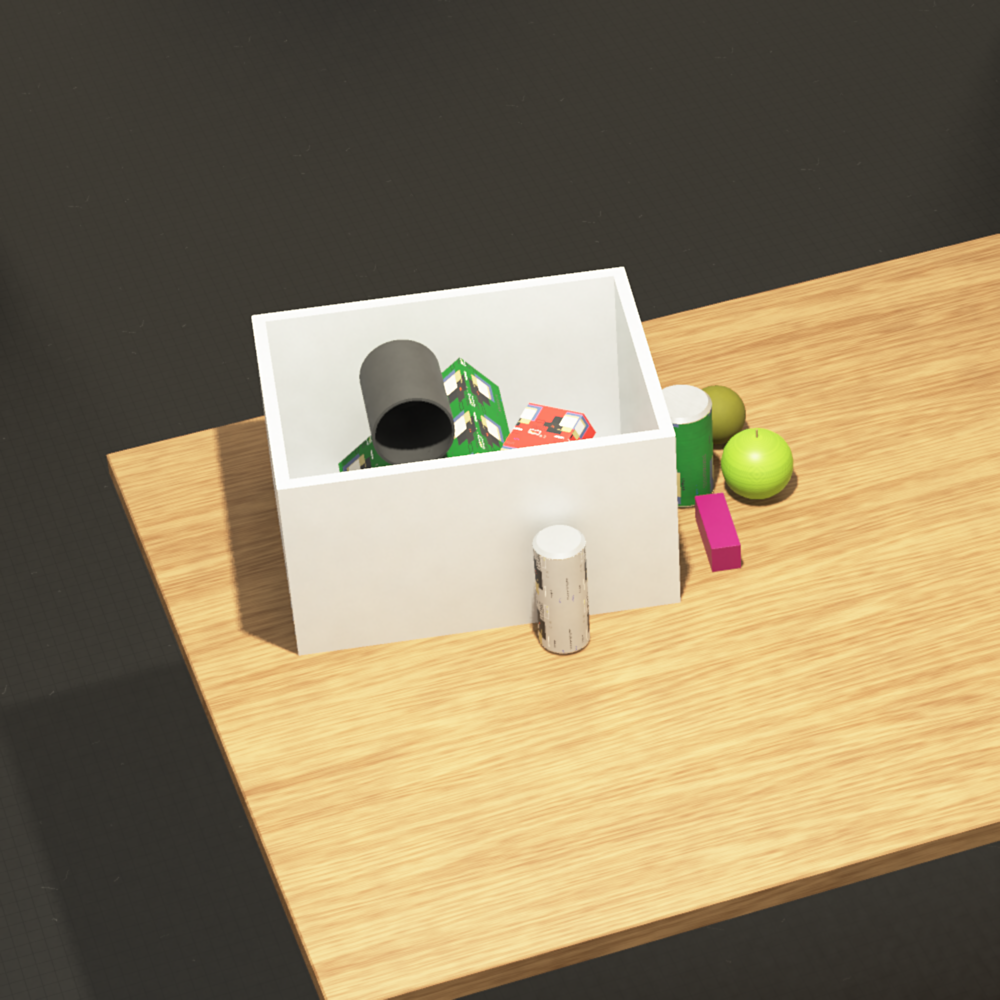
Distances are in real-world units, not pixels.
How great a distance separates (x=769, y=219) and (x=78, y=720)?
1.43 metres

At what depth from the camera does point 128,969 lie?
153.90 inches

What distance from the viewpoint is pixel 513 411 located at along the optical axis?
11.848ft

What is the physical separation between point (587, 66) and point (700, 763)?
238.7 centimetres

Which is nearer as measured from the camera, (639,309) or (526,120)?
(639,309)

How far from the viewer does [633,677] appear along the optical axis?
3.35 metres

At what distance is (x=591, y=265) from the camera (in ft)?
16.34

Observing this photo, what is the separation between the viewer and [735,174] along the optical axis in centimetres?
515.1

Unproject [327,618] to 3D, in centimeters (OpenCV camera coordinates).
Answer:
(-17.7, 12.1, 337.9)

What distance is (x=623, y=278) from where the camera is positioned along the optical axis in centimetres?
351.3

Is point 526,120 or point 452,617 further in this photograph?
point 526,120

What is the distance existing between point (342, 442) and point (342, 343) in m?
0.13

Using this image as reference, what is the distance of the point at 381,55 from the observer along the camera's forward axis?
5489mm

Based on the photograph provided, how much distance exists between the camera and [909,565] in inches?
136.18

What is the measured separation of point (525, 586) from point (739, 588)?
231 millimetres

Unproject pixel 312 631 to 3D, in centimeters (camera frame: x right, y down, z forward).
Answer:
(-19.2, 13.5, 338.7)

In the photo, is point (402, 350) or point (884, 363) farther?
point (884, 363)

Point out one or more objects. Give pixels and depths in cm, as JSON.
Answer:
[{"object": "can", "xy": [561, 589], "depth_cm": 332.3}]
